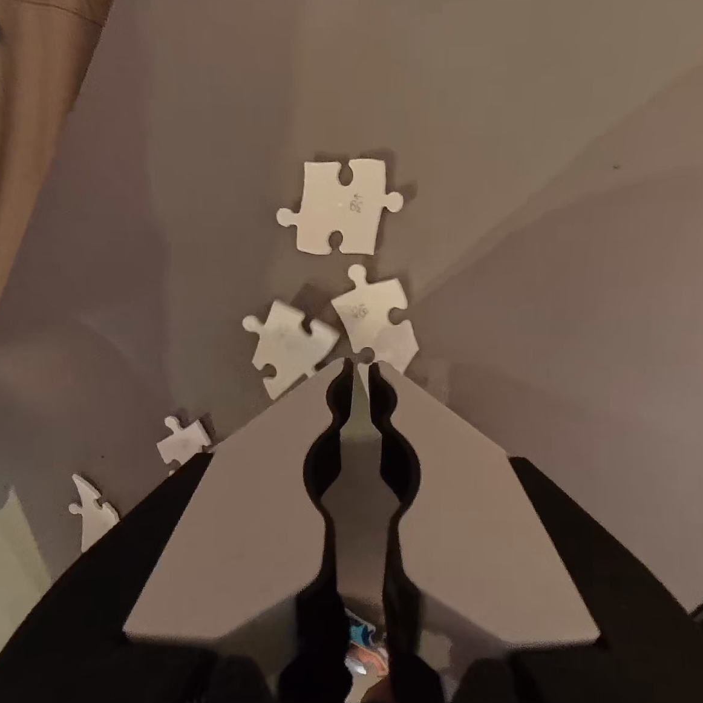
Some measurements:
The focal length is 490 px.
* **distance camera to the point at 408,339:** 156 millimetres
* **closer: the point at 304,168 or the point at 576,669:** the point at 576,669
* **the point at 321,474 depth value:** 100 millimetres
